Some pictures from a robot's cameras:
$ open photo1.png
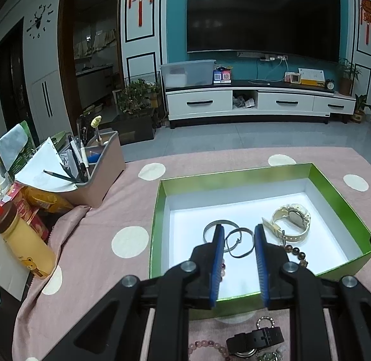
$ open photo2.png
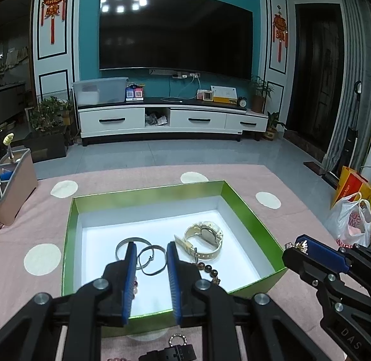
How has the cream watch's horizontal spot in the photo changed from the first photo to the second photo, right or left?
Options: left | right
left

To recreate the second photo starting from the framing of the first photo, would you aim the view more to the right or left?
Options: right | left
right

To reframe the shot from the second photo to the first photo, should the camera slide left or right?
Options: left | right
left

